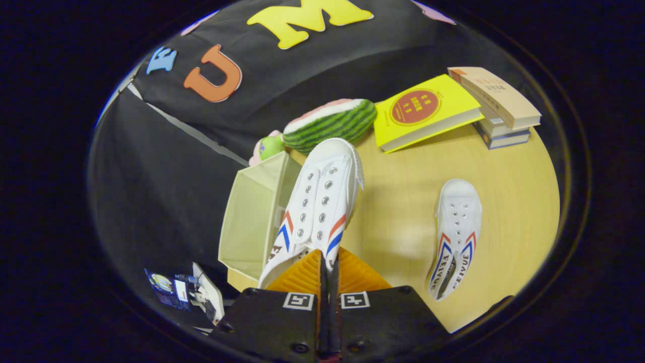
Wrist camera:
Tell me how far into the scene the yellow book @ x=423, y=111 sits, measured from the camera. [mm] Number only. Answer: 281
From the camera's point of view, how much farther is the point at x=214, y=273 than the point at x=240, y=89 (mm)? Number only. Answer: 312
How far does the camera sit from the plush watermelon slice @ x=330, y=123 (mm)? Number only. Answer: 364
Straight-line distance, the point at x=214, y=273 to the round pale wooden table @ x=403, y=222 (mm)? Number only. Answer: 1352
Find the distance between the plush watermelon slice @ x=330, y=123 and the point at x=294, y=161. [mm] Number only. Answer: 143
